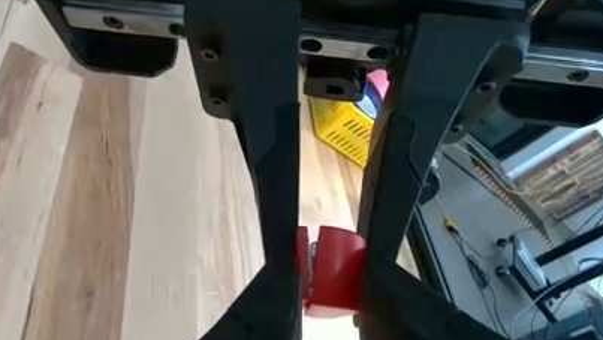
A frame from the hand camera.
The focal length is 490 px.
- Which one is less deep in the scene, pixel <578, 265> or pixel <57, 54>? Format: JSON
- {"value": "pixel <57, 54>"}
- Tell me the distance from the viewpoint to pixel <364, 80>. In mm, please. Format: JSON
- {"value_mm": 169}
- I'm trying to figure out how much farther back pixel <187, 279> is than pixel <398, 47>. Any idea? In mm, please. Format: JSON
- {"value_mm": 129}
- Tell me how far into the scene pixel <33, 98> sits, measured from the camera. In mm, please. Format: JSON
- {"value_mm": 267}
- Let me know the depth of pixel <469, 207>. In mm, please. Format: JSON
- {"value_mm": 3788}
